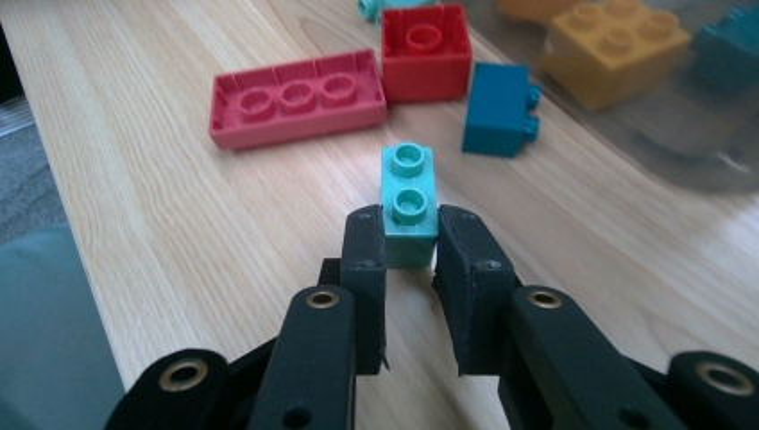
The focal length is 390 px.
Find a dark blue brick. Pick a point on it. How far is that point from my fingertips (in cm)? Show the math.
Where the fingertips would meet: pixel (409, 237), depth ≈ 11.2 cm
Dark blue brick: pixel (496, 108), depth ≈ 13.0 cm
Forward = object depth − fingertip depth = 13.0 − 11.2 = 1.8 cm
Right of the fingertips ≈ 3.1 cm
Down from the fingertips ≈ -4.2 cm
Straight-line distance = √(forward² + right² + down²) = √(1.8² + 3.1² + (-4.2)²) = 5.5 cm
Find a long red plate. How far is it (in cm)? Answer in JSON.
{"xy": [299, 97], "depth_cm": 15.2}
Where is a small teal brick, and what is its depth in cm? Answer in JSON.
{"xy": [409, 205], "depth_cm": 9.9}
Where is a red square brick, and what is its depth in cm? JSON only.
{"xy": [426, 52], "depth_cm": 14.2}
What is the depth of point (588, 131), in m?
0.14
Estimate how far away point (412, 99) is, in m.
0.15
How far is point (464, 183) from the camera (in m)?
0.13
